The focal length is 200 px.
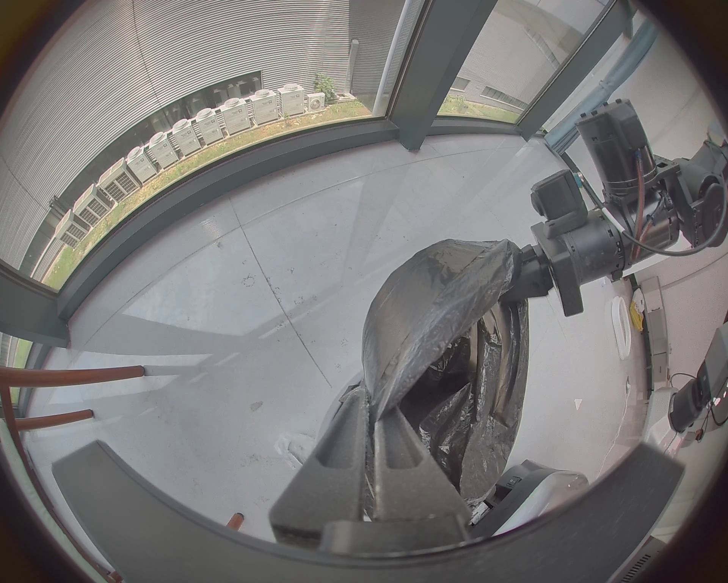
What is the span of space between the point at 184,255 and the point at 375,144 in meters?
0.71

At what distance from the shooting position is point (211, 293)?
38.7cm

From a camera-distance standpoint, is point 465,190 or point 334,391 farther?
point 465,190

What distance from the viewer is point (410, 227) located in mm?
545

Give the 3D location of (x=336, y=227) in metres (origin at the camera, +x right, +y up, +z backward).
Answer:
(-0.070, 0.169, -0.497)

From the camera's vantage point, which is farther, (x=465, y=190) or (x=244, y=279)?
(x=465, y=190)

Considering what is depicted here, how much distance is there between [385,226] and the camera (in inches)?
20.82

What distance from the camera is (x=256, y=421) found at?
0.34 m

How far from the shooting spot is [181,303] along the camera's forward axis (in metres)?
0.36

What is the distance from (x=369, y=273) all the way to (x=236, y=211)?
1.295ft

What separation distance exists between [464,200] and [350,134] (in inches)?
18.09

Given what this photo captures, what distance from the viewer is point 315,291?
444mm

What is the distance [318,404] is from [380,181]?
63.5 centimetres

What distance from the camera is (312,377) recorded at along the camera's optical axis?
393 millimetres

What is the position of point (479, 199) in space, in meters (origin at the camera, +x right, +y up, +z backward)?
(0.450, 0.362, -0.658)

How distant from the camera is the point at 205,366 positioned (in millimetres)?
345

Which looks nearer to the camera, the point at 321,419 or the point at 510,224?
the point at 321,419

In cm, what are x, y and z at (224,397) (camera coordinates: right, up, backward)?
(-30.0, -22.6, -33.8)

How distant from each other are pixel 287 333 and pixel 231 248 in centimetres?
25.5

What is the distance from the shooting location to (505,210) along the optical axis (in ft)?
2.24
